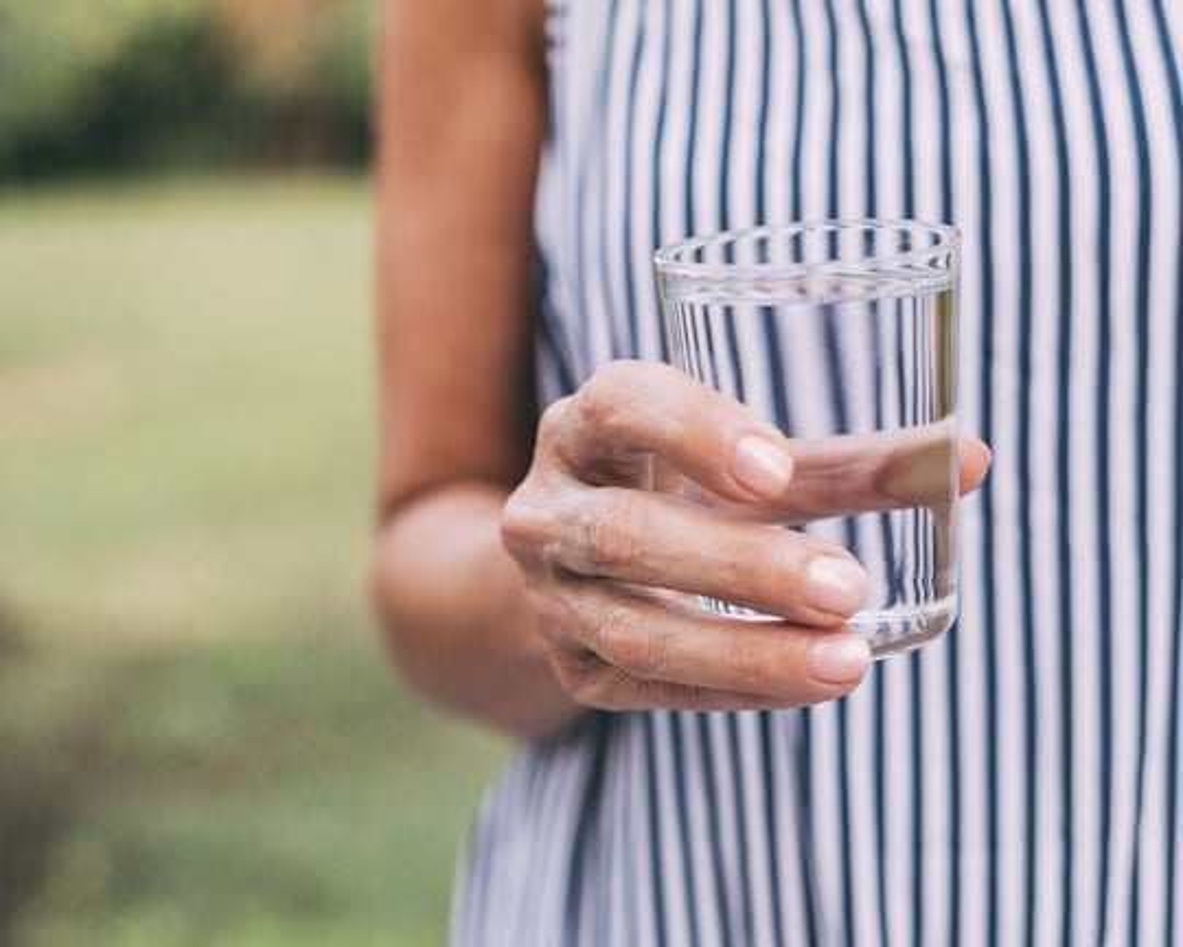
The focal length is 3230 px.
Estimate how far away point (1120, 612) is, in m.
0.870
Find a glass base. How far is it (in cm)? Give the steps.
Position in the image: (873, 623)
Opposite edges: (699, 603), (951, 623)
Apparent span = sqrt((951 - 699)**2 + (623 - 603)**2) = 253 px
Actual span ~ 6.0 cm
Distance from the camera = focal length * actual span / apparent span = 3230 * 6.0 / 253 = 76.6 cm
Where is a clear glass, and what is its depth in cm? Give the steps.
Position in the image: (840, 391)
Opposite edges: (774, 229), (940, 632)
Apparent span = sqrt((940 - 774)**2 + (632 - 229)**2) = 436 px
Actual span ~ 10.0 cm
Distance from the camera = focal length * actual span / apparent span = 3230 * 10.0 / 436 = 74.1 cm
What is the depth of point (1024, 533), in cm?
87.3
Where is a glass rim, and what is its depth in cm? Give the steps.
Position in the image: (802, 270)
Opposite edges: (653, 261), (960, 237)
Apparent span = sqrt((960 - 653)**2 + (261 - 237)**2) = 308 px
Actual span ~ 7.2 cm
Distance from the camera = focal length * actual span / apparent span = 3230 * 7.2 / 308 = 75.5 cm
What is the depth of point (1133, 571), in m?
0.868
